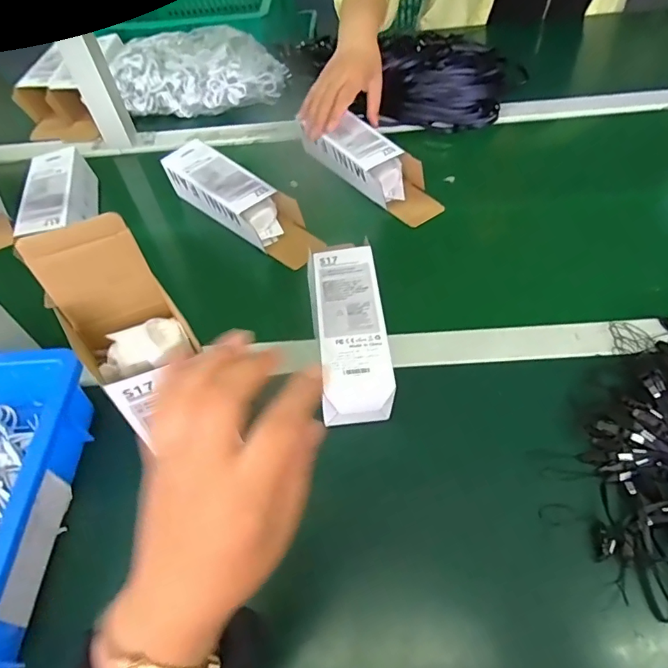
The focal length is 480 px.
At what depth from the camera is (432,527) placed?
1.777 feet

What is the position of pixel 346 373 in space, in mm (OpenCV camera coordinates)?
(11, 34, 414)

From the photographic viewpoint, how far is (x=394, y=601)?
1.700 feet

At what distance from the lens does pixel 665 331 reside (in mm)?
488

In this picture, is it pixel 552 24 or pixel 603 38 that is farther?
pixel 603 38

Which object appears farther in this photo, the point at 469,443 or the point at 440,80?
the point at 440,80

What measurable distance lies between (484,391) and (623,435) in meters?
0.148

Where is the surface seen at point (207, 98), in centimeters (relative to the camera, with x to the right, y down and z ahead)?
(-20.6, -38.4, 78.3)

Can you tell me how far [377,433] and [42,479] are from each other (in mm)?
332

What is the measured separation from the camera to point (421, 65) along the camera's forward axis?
0.814 metres

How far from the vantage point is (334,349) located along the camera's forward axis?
0.433 m

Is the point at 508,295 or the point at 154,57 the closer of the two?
the point at 508,295

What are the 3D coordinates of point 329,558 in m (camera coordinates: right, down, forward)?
(-0.005, 0.240, 0.514)

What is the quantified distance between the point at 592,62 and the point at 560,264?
795 millimetres

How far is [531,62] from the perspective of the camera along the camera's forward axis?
1.013 meters

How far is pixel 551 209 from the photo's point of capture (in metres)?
0.824

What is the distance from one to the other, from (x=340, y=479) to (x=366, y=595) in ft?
0.401

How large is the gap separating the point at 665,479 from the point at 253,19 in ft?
3.359

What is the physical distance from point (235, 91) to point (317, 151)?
205 millimetres

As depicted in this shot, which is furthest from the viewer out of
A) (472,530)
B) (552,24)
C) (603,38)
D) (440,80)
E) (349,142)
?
(603,38)

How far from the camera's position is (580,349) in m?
0.490

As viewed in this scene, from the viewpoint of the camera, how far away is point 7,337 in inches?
18.15

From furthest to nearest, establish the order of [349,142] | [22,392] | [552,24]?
[552,24] → [349,142] → [22,392]
